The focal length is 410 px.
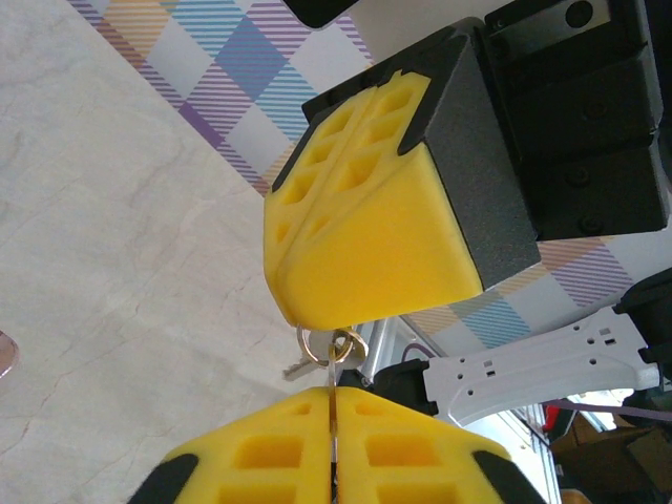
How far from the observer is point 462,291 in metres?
0.080

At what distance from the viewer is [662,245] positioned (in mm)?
608

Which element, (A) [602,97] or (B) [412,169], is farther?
(A) [602,97]

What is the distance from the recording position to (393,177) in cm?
7.3

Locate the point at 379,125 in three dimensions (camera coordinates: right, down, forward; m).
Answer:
(0.011, -0.029, 0.093)

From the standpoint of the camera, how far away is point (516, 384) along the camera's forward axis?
378 millimetres

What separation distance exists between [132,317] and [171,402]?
0.092 metres

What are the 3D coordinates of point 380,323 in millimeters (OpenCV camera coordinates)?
(86, 120, 701)

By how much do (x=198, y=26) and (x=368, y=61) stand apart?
267 millimetres

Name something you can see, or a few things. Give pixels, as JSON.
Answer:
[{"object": "silvery key", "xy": [333, 376]}]

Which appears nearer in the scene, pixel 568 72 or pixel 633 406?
pixel 568 72

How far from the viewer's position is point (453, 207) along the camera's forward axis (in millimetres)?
76

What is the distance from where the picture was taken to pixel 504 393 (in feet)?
1.248

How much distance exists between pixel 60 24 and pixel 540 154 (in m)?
0.675

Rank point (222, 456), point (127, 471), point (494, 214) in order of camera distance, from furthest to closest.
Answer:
point (127, 471) > point (494, 214) > point (222, 456)

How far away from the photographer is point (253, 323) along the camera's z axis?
1.674 ft

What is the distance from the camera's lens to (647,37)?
0.096 meters

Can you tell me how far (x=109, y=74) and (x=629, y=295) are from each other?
0.680 metres
